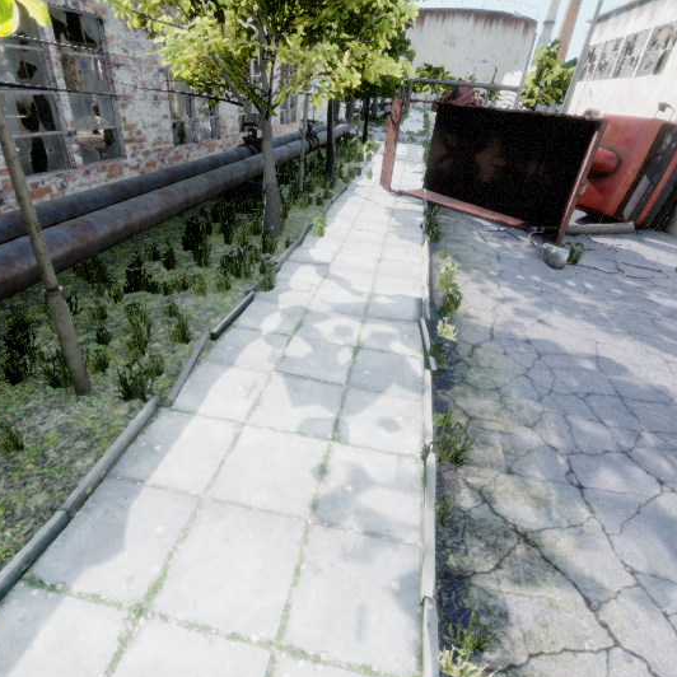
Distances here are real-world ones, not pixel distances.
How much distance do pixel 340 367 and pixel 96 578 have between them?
352cm

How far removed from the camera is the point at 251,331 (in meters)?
6.26

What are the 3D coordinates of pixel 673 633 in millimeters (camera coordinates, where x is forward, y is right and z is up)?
(3090, 2528, -2224)

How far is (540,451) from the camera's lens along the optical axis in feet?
15.1

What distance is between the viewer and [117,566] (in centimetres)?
310

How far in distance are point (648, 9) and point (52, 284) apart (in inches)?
1524

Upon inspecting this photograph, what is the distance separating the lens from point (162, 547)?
326 cm

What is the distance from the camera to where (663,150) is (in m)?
12.8

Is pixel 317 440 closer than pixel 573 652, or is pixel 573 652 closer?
pixel 573 652

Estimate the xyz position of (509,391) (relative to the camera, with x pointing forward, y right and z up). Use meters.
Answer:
(5.54, 2.31, -0.71)

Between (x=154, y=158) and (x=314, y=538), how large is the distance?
42.6 ft

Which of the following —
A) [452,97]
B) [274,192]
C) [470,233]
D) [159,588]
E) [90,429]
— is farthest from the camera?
[452,97]

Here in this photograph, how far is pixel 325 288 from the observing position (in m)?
7.86

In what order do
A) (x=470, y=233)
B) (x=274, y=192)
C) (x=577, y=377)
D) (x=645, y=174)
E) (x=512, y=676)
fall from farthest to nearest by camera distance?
(x=645, y=174) → (x=470, y=233) → (x=274, y=192) → (x=577, y=377) → (x=512, y=676)

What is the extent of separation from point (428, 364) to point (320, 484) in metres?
2.58

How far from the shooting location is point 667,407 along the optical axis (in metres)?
5.54

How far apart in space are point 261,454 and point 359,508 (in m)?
1.15

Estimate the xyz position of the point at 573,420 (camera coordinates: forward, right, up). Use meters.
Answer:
(5.13, 2.93, -1.03)

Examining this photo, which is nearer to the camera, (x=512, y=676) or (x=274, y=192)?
(x=512, y=676)

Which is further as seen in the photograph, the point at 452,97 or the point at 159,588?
the point at 452,97

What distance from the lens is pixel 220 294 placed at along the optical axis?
724cm

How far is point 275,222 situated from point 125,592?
8.63 meters

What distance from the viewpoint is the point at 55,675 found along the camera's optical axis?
251 centimetres
